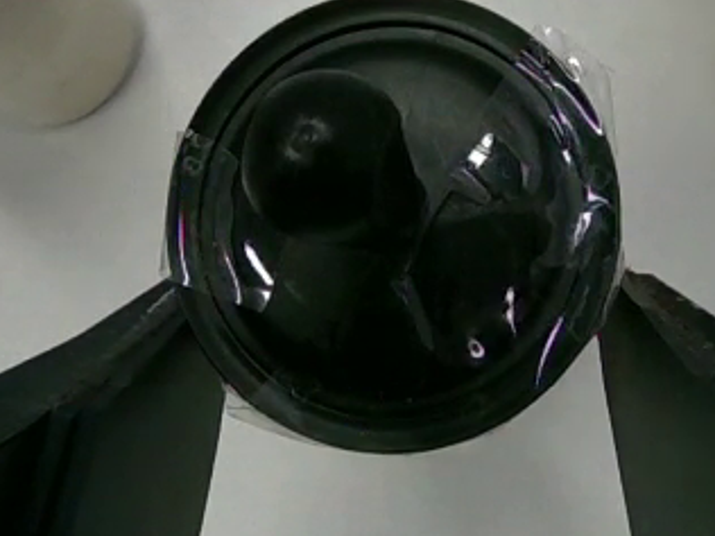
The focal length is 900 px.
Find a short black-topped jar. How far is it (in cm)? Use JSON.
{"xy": [392, 238], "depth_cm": 10.8}
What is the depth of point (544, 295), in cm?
11.1
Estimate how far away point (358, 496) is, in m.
0.271
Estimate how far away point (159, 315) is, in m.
0.117
